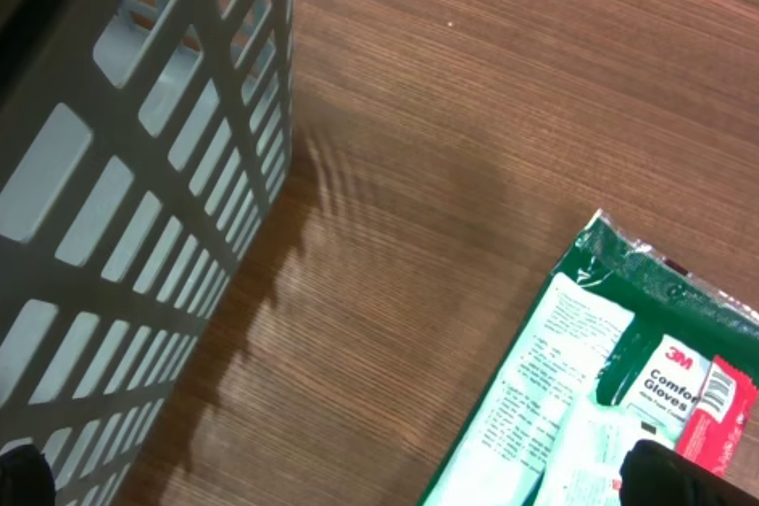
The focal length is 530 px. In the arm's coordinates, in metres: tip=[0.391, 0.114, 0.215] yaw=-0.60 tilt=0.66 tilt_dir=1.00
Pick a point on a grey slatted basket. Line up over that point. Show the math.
Grey slatted basket: pixel (42, 242)
Spot straight below the gripper: (356, 422)
Offset right in the picture ≈ -0.075 m
Offset up in the picture ≈ 0.050 m
Picture right, in the arm's axes = (cos(yaw), sin(yaw)) = (cos(-0.60), sin(-0.60)) = (0.825, -0.565)
Picture up, in the arm's axes = (-sin(yaw), cos(yaw)) = (0.565, 0.825)
Move = offset right × picture right + offset up × picture up = -0.075 × (0.825, -0.565) + 0.050 × (0.565, 0.825) = (-0.034, 0.084) m
Target = tip + move = (0.391, 0.114) + (-0.034, 0.084) = (0.357, 0.198) m
Length of the move = √((-0.034)² + 0.084²) = 0.091 m
Lined up before moving (within 0.02 m)? 0.091 ≥ 0.02, so no
